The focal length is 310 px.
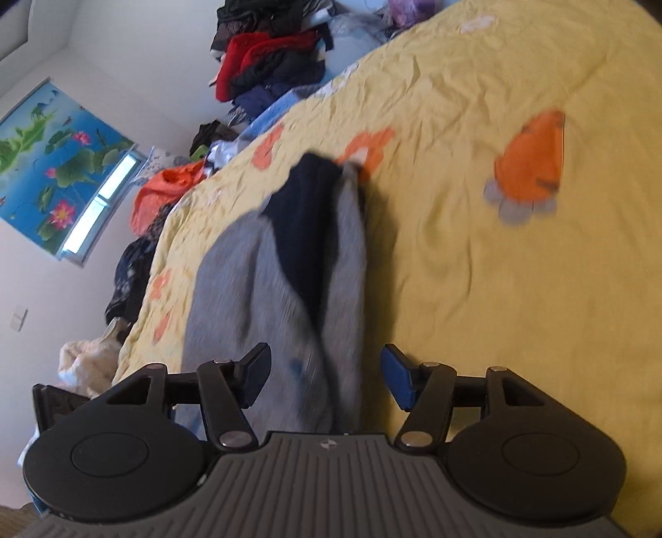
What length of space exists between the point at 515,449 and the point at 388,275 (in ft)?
0.504

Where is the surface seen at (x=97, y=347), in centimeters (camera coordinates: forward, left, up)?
(74.5, 71.3, -21.8)

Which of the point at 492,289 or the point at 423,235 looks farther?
the point at 423,235

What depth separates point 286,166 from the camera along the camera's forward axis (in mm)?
457

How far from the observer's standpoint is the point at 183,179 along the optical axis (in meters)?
1.013

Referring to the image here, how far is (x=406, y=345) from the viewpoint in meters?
0.162

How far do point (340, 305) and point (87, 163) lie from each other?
2.738 meters

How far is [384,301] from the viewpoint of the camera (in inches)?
7.43

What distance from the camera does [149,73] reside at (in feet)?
6.629

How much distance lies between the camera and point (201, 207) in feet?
2.421

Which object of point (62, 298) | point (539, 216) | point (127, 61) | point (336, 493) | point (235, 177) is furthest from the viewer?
point (127, 61)

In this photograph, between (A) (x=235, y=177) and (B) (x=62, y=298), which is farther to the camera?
(B) (x=62, y=298)

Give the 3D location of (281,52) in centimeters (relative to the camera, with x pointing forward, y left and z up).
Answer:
(131.8, 24.3, 120.3)

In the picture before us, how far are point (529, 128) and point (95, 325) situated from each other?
2.431 meters

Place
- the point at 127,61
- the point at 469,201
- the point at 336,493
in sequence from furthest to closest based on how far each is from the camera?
the point at 127,61
the point at 469,201
the point at 336,493

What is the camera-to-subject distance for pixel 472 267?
15.4 cm

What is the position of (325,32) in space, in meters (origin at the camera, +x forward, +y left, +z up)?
(1.373, 0.006, 1.418)

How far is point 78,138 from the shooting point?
5.764 ft

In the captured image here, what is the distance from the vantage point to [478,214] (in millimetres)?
166

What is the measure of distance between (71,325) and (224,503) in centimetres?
237.0

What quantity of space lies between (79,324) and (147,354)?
180.8 centimetres

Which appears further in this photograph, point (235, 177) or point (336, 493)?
point (235, 177)

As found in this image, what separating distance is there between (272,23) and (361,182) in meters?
1.754
